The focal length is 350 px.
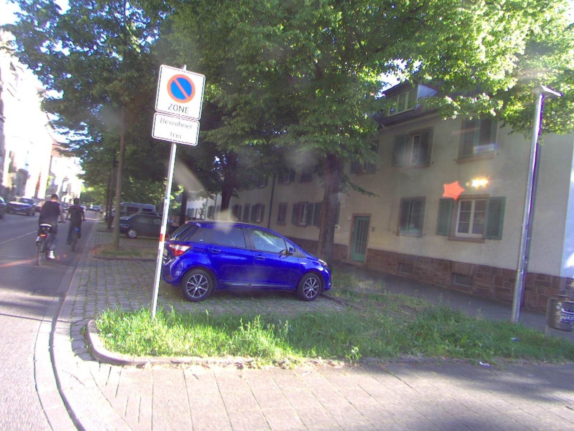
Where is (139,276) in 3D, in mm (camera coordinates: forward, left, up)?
(8831, 3789, -1505)

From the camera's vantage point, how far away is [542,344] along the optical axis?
6115mm

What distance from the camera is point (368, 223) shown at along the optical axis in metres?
17.6

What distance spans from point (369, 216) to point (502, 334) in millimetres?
10943

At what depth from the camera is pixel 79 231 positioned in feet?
39.7

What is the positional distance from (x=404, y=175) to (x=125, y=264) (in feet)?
38.5

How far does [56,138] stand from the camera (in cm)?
2162

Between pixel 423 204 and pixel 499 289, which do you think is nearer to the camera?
pixel 499 289

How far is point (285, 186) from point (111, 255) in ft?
49.9

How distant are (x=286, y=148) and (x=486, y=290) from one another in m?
8.40

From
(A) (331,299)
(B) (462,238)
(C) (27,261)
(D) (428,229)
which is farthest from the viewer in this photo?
(D) (428,229)

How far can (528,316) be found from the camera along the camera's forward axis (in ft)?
32.3

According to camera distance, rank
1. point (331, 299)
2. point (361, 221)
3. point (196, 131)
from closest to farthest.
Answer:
point (196, 131)
point (331, 299)
point (361, 221)

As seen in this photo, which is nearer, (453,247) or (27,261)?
(27,261)

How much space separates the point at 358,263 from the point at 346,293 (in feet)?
30.1

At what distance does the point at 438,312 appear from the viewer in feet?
25.8

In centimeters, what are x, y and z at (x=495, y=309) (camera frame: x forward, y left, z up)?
(1023, -583, -255)

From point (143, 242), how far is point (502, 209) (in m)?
18.0

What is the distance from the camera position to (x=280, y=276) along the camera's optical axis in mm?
7207

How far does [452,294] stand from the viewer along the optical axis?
1242cm

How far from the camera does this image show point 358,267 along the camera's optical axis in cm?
1733

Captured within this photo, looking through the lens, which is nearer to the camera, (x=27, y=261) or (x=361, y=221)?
(x=27, y=261)

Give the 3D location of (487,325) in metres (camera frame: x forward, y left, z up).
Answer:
(7.32, -4.01, -2.13)
